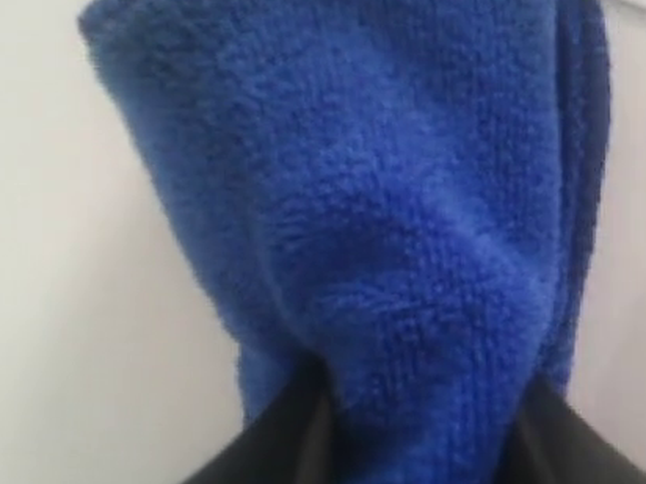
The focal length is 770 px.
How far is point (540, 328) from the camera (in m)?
0.10
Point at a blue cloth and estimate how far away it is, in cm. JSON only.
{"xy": [388, 221], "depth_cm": 9.4}
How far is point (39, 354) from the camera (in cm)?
15.3
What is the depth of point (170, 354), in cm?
14.9
